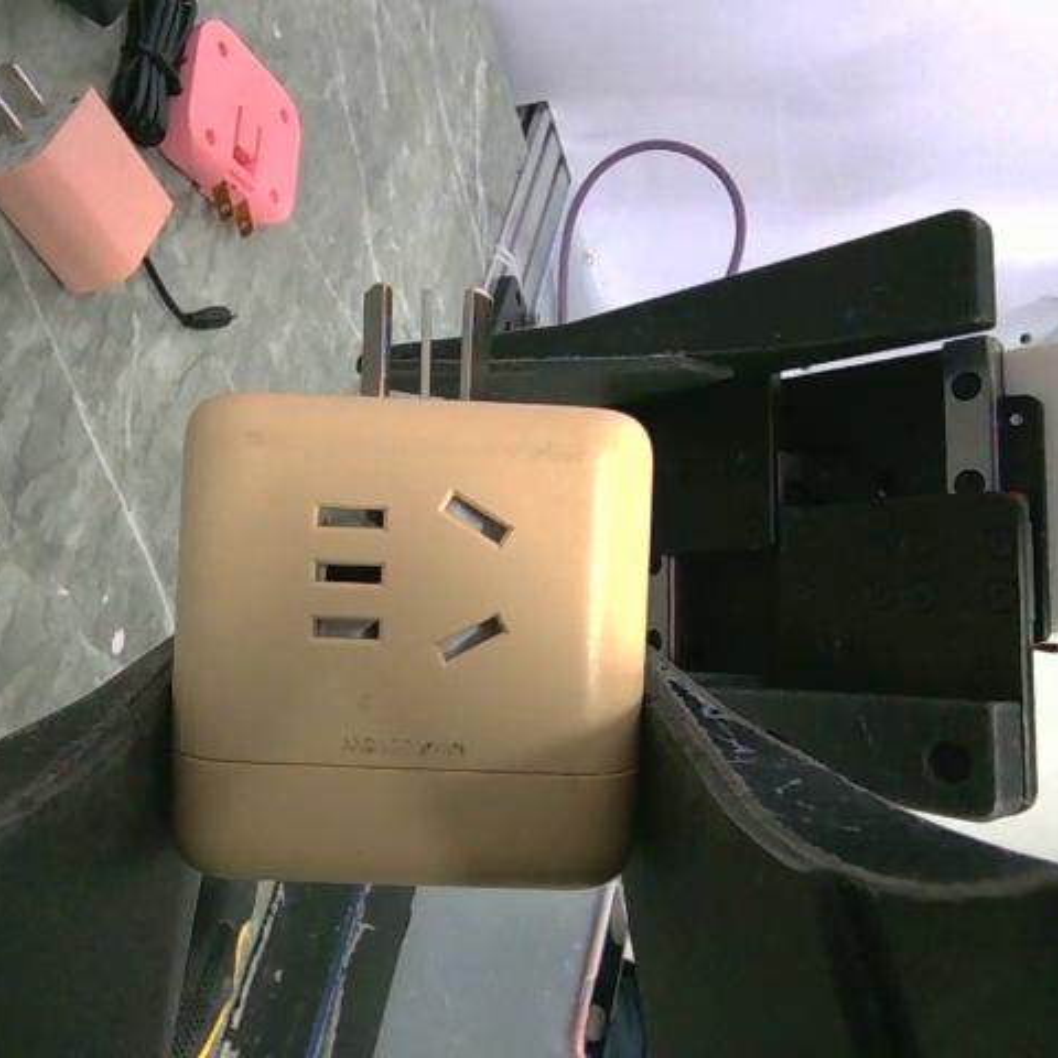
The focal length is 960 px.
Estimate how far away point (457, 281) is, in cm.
57.6
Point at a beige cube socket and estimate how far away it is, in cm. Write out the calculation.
Position in the image: (413, 567)
Endpoints: (402, 882), (419, 399)
Size in the image = sqrt((419 - 402)**2 + (882 - 399)**2) = 483 px
Physical size ~ 5.7 cm
Distance = focal length * physical size / size in the image = 960 * 5.7 / 483 = 11.3 cm
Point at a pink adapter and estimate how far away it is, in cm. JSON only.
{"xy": [232, 142], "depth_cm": 34.6}
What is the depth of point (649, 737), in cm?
11.5
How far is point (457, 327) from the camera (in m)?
0.57
